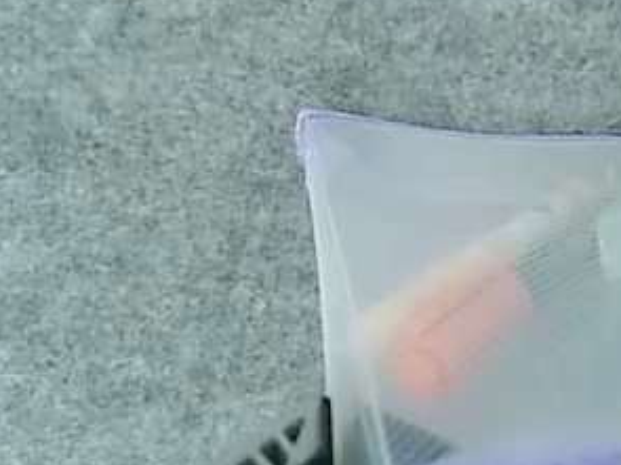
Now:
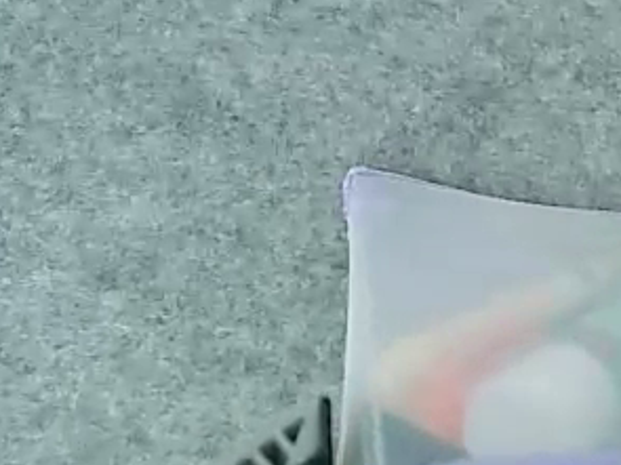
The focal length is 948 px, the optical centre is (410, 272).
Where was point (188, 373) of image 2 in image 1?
[87, 413]
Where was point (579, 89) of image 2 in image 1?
[443, 60]
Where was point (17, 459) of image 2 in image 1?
out of view
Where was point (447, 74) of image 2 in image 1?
[307, 66]
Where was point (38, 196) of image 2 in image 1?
out of view
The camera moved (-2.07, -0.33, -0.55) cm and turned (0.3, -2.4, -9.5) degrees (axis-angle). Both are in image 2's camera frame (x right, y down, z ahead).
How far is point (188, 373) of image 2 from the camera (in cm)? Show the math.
Same point in image 1: (87, 413)
Lens distortion: small
Corrected for the turn = (87, 413) rotated by (-0.3, 2.4, 9.5) degrees = (111, 365)
Shift in x = 111 − 188 = -77 px
Pixels from centre = 111 − 410 = -299 px
Depth = (focal length × move right − pixels from centre × move ahead) ÷ shift = (948 × (-2.07) − (-299) × (-0.55)) ÷ (-77) = (-1962.36 − 164.45) ÷ (-77) = -2126.81 ÷ (-77) = 27.6 cm
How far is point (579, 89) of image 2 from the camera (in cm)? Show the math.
Same point in image 1: (443, 60)
Lens distortion: small
Corrected for the turn = (443, 60) rotated by (-0.3, 2.4, 9.5) degrees = (517, 76)
Shift in x = 517 − 579 = -62 px
Pixels from centre = 517 − 410 = 107 px
Depth = (focal length × move right − pixels from centre × move ahead) ÷ shift = (948 × (-2.07) − 107 × (-0.55)) ÷ (-62) = (-1962.36 − (-58.85)) ÷ (-62) = -1903.51 ÷ (-62) = 30.7 cm
